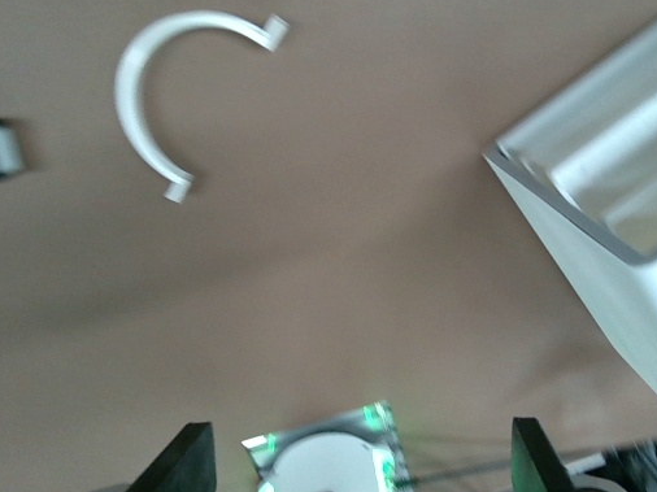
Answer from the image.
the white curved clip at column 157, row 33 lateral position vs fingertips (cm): 20 to the left
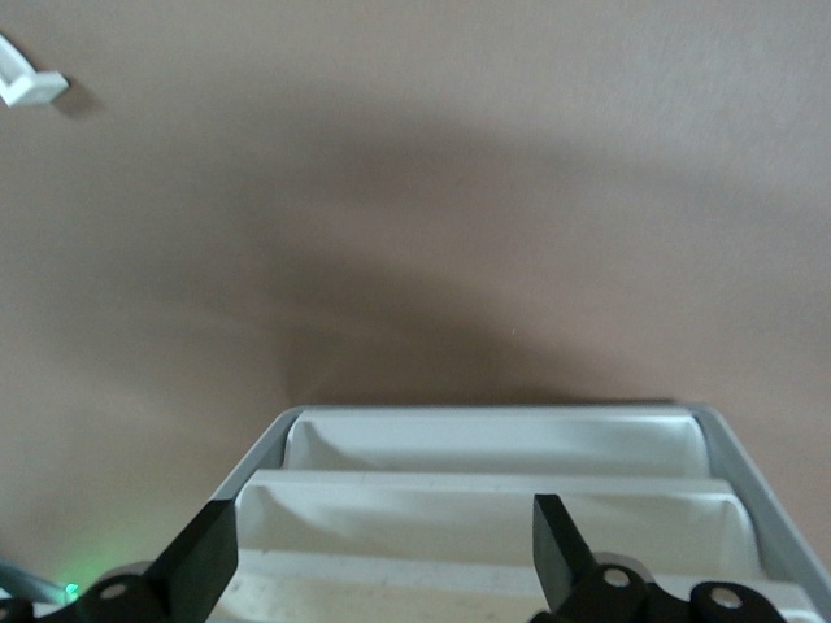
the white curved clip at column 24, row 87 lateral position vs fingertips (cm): 21 to the left
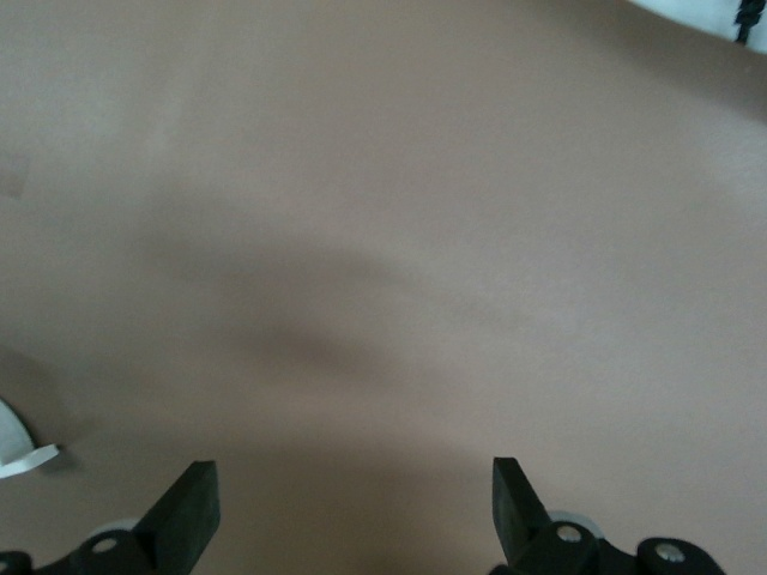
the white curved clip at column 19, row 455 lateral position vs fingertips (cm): 24 to the left
